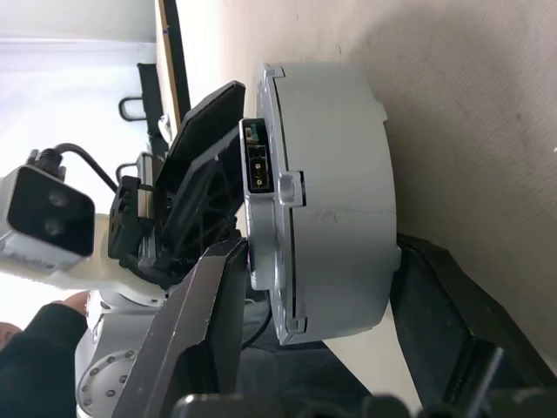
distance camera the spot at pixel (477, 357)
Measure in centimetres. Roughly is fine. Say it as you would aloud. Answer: six centimetres
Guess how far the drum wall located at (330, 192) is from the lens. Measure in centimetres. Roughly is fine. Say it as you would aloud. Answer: eight centimetres
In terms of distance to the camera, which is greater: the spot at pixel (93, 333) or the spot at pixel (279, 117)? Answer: the spot at pixel (93, 333)
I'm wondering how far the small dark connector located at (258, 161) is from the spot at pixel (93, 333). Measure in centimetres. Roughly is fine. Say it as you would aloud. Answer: twenty-one centimetres
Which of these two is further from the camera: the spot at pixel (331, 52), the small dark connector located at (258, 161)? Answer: the spot at pixel (331, 52)
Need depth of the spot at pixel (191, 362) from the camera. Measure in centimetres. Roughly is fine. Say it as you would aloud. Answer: six centimetres
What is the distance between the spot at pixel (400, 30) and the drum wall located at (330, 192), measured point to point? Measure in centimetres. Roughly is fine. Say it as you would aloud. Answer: six centimetres
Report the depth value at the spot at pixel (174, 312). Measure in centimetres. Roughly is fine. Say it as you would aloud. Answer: seven centimetres
